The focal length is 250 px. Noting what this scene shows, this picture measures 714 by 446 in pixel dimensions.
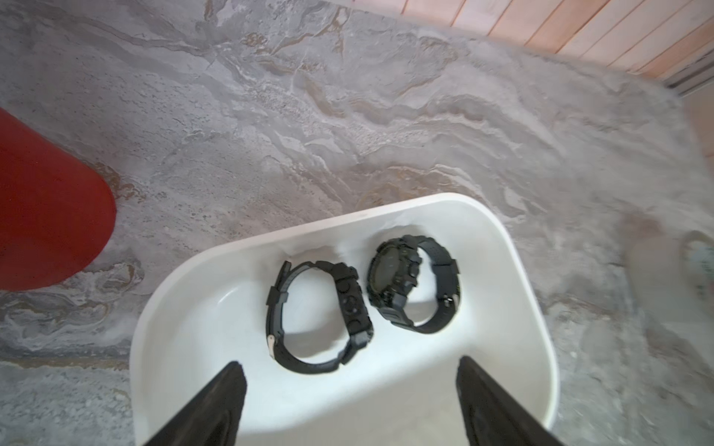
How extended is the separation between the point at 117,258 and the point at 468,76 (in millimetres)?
395

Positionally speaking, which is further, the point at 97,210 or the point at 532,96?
the point at 532,96

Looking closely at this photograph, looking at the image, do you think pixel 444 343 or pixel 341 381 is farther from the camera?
pixel 444 343

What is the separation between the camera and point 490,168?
0.285m

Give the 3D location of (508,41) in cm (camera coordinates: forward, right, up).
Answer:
(35.3, 22.3, 24.8)

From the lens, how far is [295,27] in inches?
10.45

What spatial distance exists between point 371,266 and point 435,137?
0.527ft

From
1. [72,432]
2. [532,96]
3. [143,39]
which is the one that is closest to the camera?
[72,432]

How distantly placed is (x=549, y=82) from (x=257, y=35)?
0.388 metres

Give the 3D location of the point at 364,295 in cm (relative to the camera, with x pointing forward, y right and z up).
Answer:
(20.7, 1.1, -5.2)

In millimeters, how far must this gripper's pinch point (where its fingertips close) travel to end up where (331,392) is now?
116

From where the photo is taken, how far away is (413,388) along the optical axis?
203 millimetres

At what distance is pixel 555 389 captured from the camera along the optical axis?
165 mm

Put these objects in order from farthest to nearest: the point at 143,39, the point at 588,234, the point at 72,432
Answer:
the point at 588,234 > the point at 143,39 > the point at 72,432

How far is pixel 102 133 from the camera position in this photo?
0.195m

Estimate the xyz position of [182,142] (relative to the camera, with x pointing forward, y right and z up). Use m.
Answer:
(0.208, -0.140, 0.067)

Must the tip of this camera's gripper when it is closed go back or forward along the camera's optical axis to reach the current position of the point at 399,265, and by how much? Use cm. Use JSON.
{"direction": "forward", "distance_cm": 8.1}

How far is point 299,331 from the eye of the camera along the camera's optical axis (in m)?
0.193

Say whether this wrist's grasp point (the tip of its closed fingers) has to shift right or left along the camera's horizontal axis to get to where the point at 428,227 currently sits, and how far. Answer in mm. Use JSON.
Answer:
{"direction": "right", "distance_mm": 61}

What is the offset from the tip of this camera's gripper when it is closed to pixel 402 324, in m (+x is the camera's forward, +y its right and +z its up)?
(0.093, 0.039, -0.018)

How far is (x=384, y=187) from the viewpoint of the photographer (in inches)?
9.62

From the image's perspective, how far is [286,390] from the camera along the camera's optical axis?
0.183m

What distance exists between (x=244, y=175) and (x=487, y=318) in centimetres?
22.8

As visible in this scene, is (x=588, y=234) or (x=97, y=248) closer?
(x=97, y=248)

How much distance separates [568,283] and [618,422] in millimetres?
132

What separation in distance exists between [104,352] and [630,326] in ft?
1.625

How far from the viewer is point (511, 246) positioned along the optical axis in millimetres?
178
